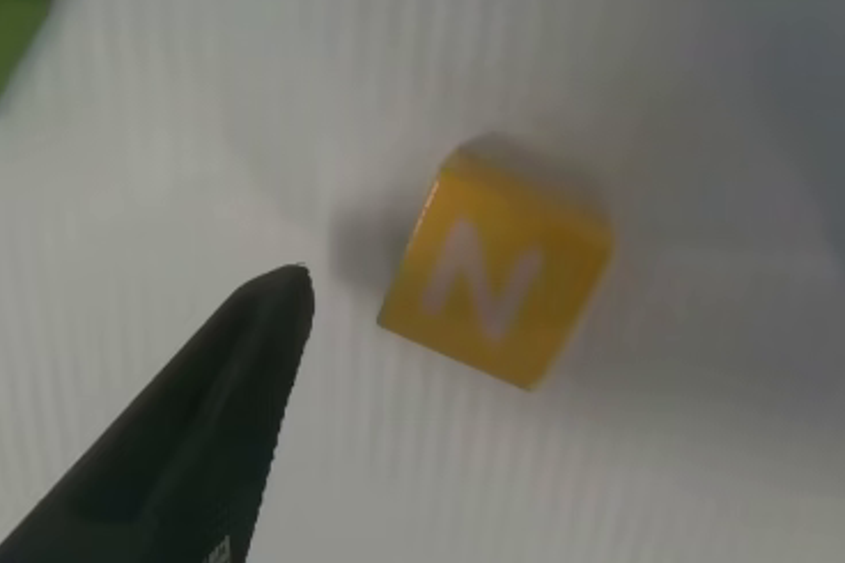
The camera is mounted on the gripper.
Operator: Grasp planning: width of the block at pixel <510, 251>? No need to be exact.
Robot: 3 centimeters
